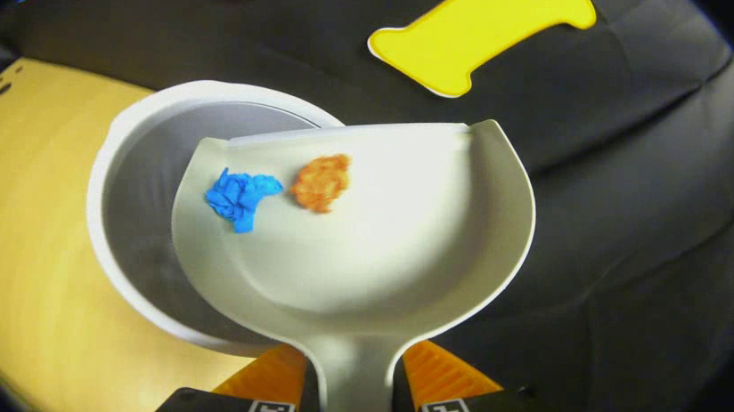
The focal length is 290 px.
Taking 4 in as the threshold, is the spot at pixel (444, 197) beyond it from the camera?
Yep.
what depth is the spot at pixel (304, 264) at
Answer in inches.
About 6.4 in.
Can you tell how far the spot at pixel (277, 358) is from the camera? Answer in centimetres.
About 10.8 cm.
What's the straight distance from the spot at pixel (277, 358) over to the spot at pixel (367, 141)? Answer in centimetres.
About 15.6 cm.
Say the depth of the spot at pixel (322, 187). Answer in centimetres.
About 17.4 cm.
